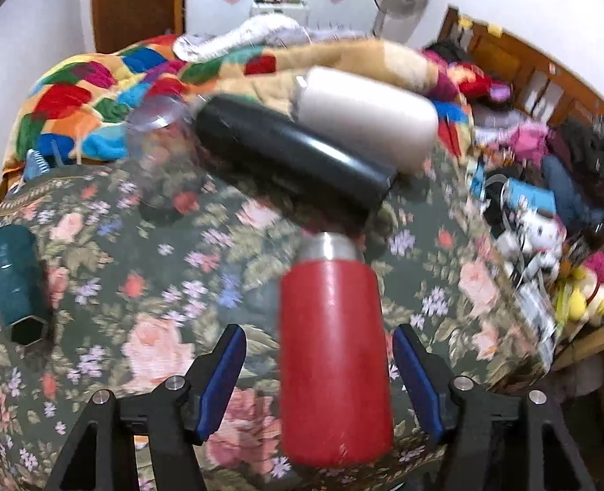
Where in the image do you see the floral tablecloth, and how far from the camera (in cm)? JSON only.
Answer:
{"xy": [150, 293], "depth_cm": 18.1}

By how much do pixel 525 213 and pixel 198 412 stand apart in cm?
70.9

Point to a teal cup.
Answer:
(15, 284)

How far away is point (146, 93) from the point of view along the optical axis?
19.98 inches

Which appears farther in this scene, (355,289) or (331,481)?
(331,481)

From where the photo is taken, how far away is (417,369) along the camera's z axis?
0.273ft

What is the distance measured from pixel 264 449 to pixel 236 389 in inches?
1.71

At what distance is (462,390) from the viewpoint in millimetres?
65

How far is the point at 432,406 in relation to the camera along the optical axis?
0.065 metres

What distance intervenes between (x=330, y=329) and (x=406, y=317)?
0.096 metres

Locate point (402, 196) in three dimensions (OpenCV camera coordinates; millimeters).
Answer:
(100, -51, 259)

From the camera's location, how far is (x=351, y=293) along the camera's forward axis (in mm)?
133

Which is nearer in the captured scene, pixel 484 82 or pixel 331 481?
pixel 331 481

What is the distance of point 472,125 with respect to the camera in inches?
23.12

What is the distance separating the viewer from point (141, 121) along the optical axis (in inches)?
6.64

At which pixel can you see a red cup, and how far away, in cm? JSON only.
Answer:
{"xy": [335, 351], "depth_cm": 11.6}

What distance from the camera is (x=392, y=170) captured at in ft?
0.607

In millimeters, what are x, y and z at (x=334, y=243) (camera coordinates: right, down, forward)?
(18, -1, 153)

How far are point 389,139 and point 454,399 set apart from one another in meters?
0.220

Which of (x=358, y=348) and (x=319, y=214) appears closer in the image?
(x=358, y=348)
